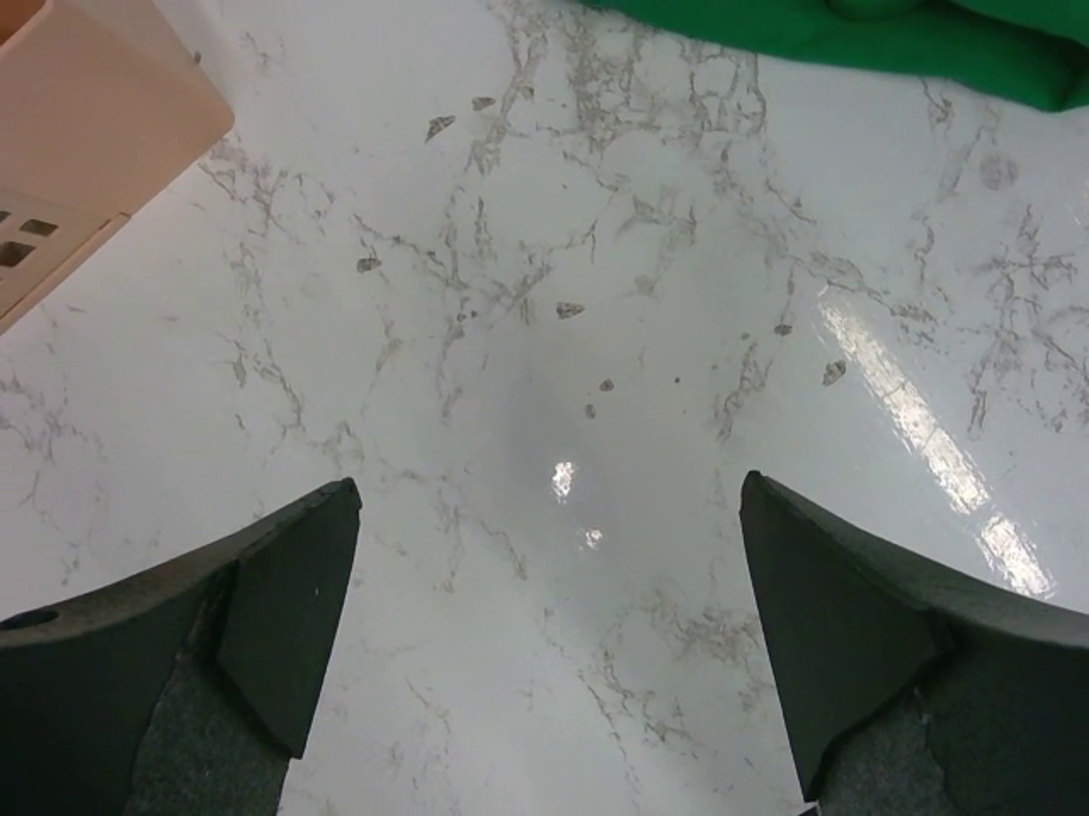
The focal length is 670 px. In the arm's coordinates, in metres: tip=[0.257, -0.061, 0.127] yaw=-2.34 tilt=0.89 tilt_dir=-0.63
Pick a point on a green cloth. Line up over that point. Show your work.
Green cloth: pixel (1014, 50)
Spot straight below the gripper: (599, 457)
Error right in the picture ≈ 0.146 m
Error up in the picture ≈ 0.143 m
Picture right, in the arm's axes = (cos(yaw), sin(yaw)) = (cos(-2.34), sin(-2.34)) = (-0.696, -0.718)
Picture up, in the arm's axes = (-sin(yaw), cos(yaw)) = (0.718, -0.696)
Move = error right · picture right + error up · picture up = 0.146 · (-0.696, -0.718) + 0.143 · (0.718, -0.696) = (0.001, -0.204) m
New position = tip + move = (0.257, -0.061) + (0.001, -0.204) = (0.258, -0.265) m
Distance to move = √(0.001² + (-0.204)²) = 0.204 m
Lined up before the move (within 0.02 m)? 0.204 ≥ 0.02, so no
